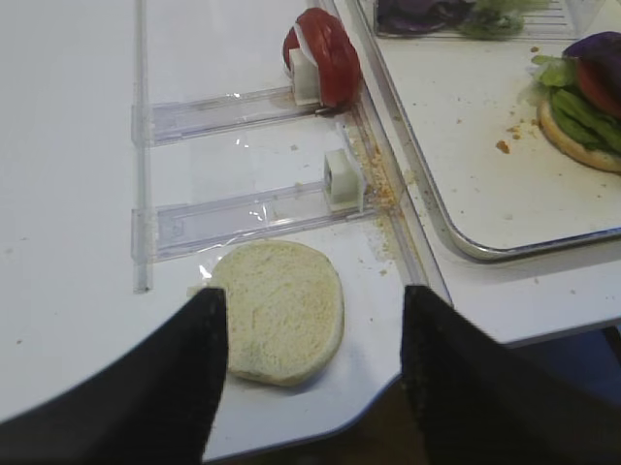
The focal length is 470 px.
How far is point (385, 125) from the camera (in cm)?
36.9
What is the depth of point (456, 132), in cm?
36.1
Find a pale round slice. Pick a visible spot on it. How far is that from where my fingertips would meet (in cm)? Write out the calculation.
Where the fingertips would meet: at (315, 320), depth ≈ 12.1 cm
Pale round slice: at (281, 285), depth ≈ 28.3 cm
Ahead = object depth − fingertip depth = 28.3 − 12.1 = 16.2 cm
Right of the fingertips ≈ -1.9 cm
Down from the fingertips ≈ 1.7 cm
Straight-line distance = √(ahead² + right² + down²) = √(16.2² + (-1.9)² + 1.7²) = 16.4 cm
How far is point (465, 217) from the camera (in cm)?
31.9
